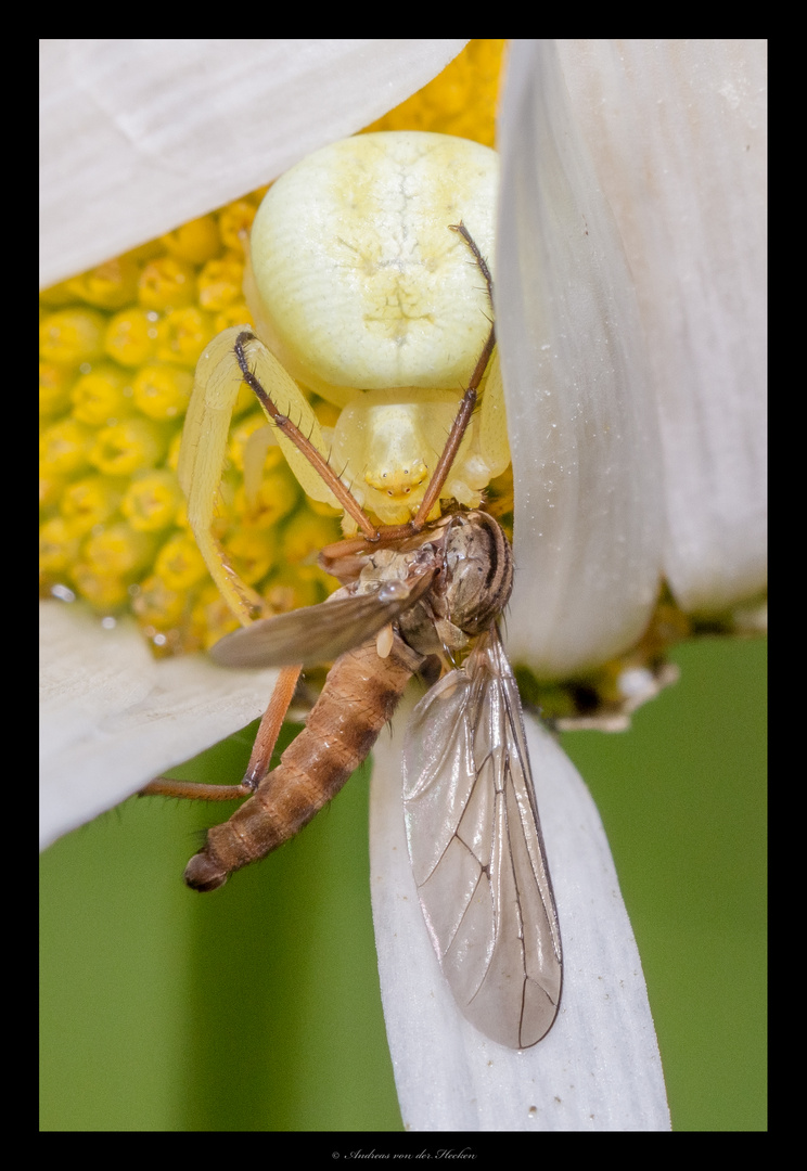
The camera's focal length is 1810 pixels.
breadth of the white crab spider at (362, 327) (m):
0.005
the white crab spider at (362, 327) longest visible dimension (m):
0.010
